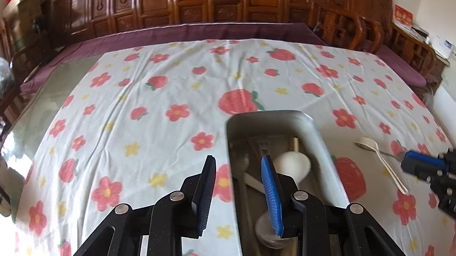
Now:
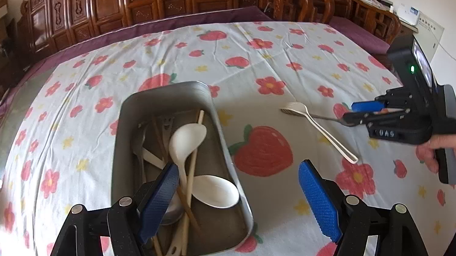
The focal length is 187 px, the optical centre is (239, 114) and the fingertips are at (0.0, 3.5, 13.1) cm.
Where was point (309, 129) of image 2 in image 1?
[377, 163]
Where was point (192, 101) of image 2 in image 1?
[288, 128]
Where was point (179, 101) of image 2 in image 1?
[275, 126]
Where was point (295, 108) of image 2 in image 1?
[368, 144]
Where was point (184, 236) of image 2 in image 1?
out of view
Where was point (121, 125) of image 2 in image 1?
[225, 145]
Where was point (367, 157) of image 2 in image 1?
[412, 189]
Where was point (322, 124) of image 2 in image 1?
[385, 159]
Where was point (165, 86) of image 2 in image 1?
[268, 111]
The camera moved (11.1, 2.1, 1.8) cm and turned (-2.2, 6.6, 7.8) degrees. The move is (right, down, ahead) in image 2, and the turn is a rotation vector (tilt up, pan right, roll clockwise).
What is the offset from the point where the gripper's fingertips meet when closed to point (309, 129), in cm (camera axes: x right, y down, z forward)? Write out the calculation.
In image 1: (377, 163)
Lens distortion: too large to triangulate
Estimated depth ≈ 26.3 cm
Right of the camera ≈ 10.4 cm
Down from the camera ≈ 2.2 cm
From the fingertips = (right, down, depth) − fingertips = (10.4, 2.2, 26.3) − (0.0, 3.5, 13.1) = (10.4, -1.3, 13.2) cm
Is that point where the fingertips would close? no
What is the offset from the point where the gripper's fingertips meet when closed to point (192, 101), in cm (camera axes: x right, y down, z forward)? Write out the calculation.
In image 1: (288, 128)
Lens distortion: small
Without the rotation = (288, 128) rotated by (2.2, -6.6, -7.8) degrees = (266, 115)
Shift in x = 266 − 192 = 74 px
Pixels from centre = 266 − 239 = 27 px
Depth = (focal length × move right − pixels from centre × move ahead) ÷ shift = (187 × 11.1 − 27 × 1.8) ÷ 74 = (2075.7 − 48.6) ÷ 74 = 2027.1 ÷ 74 = 27.4 cm
Right of the camera = (x − centre x) × depth ÷ focal length = (192 − 239) × 27.4 ÷ 187 = -6.9 cm
Down from the camera = (y − centre y) × depth ÷ focal length = (101 − 114) × 27.4 ÷ 187 = -1.9 cm
From the fingertips = (right, down, depth) − fingertips = (-6.9, -1.9, 27.4) − (0.0, 3.5, 13.1) = (-6.9, -5.4, 14.3) cm
Is that point where the fingertips would close? no
